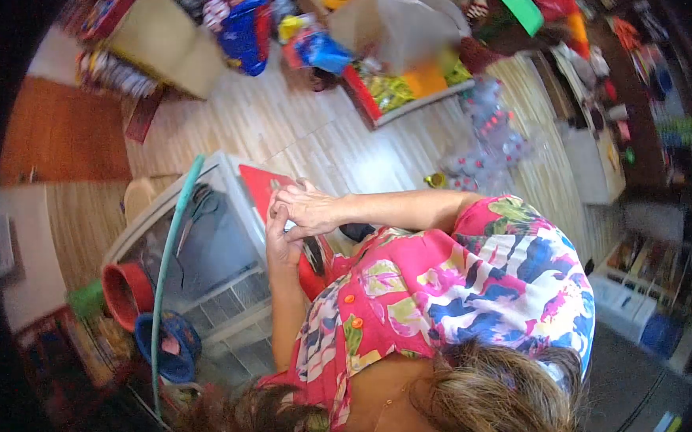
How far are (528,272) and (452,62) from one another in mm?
1202

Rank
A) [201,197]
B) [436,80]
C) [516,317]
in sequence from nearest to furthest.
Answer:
[516,317], [201,197], [436,80]

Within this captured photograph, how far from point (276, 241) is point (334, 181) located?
3.033 feet

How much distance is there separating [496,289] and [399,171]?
1.143 m

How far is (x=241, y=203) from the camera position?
527 millimetres

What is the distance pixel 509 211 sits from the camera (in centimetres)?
20.2

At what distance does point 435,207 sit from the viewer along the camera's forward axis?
1.100ft

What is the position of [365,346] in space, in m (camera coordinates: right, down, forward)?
(0.017, 0.127, 0.211)

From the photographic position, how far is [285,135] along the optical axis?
4.079 ft

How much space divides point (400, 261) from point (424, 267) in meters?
0.032

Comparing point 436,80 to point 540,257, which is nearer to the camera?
point 540,257

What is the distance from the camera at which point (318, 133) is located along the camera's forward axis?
1242 millimetres

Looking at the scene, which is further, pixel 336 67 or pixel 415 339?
pixel 336 67

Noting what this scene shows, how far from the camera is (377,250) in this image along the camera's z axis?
316 millimetres

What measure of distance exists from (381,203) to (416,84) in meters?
0.932

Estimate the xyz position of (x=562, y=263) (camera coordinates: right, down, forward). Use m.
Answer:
(0.161, 0.035, 0.125)

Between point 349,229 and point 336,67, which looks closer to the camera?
point 336,67

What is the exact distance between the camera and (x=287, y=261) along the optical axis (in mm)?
402

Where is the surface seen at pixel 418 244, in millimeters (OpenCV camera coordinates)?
(88, 35, 286)

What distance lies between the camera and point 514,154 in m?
1.054

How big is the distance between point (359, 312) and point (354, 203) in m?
0.185

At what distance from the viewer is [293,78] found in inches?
46.63

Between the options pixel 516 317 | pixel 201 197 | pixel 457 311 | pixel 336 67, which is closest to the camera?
pixel 516 317
